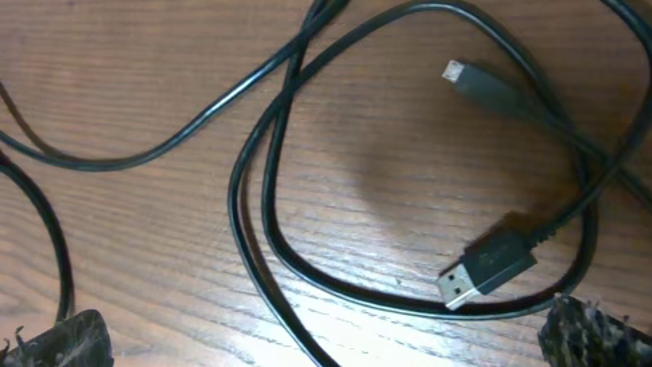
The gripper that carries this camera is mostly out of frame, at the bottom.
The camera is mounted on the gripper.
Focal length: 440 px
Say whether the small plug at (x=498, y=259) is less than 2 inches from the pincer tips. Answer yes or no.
No

